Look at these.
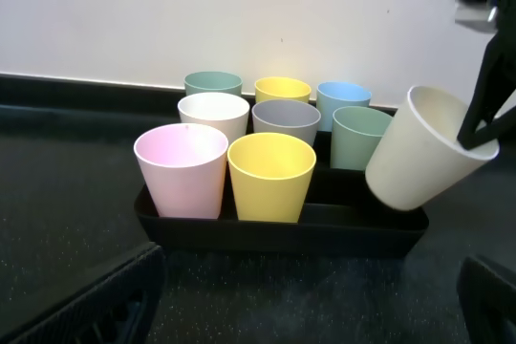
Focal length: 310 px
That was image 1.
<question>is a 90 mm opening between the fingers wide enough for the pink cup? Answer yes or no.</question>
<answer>yes</answer>
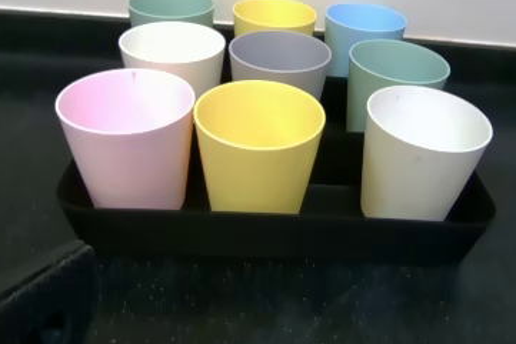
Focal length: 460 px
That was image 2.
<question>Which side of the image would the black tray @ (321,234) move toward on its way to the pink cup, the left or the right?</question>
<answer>left</answer>
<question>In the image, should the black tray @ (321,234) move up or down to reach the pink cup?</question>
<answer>up</answer>
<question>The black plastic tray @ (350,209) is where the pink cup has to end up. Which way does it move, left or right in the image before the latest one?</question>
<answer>right</answer>
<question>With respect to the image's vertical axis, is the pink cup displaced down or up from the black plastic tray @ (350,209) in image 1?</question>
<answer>up</answer>
